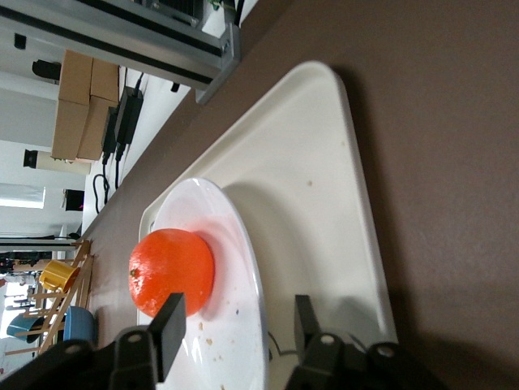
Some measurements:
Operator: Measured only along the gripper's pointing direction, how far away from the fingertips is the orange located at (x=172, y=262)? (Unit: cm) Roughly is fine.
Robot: 7 cm
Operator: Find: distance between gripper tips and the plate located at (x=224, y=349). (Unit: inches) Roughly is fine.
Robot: 3 in
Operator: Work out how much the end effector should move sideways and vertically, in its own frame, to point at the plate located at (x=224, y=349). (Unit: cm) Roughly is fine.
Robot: 2 cm left; 6 cm down
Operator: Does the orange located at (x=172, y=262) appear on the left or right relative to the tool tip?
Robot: left
